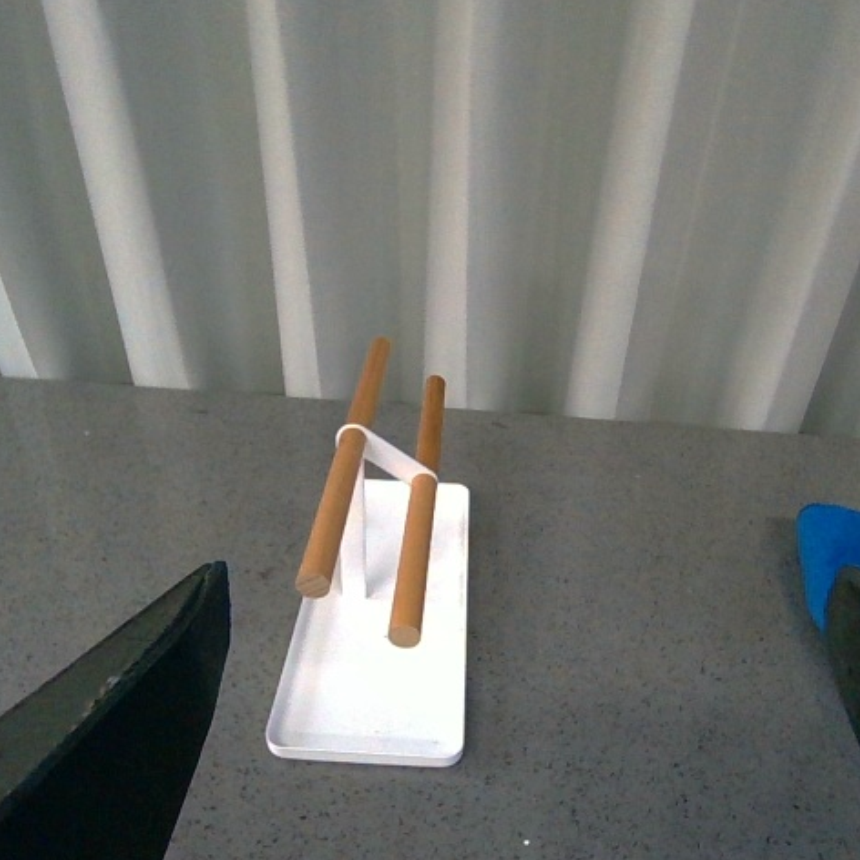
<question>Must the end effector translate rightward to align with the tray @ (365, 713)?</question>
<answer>No</answer>
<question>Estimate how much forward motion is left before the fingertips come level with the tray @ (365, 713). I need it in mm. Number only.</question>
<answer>201</answer>
